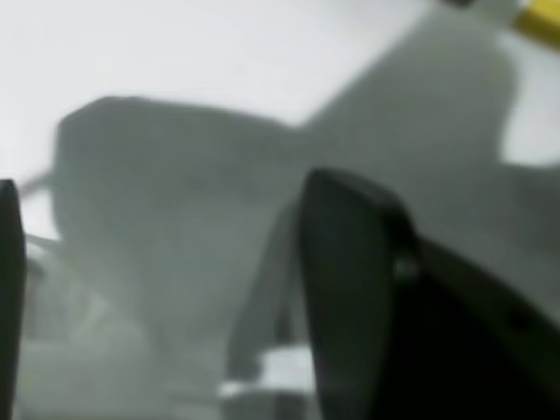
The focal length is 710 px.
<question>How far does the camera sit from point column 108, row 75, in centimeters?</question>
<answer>Approximately 16.9 cm.</answer>
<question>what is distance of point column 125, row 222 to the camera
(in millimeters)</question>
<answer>About 177 mm from the camera.</answer>
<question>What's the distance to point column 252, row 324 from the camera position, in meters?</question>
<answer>Around 0.178 m.</answer>
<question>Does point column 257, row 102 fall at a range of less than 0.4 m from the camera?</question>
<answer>yes</answer>
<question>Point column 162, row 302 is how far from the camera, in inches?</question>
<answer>7.0 in from the camera.</answer>
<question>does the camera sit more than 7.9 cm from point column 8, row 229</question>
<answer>yes</answer>
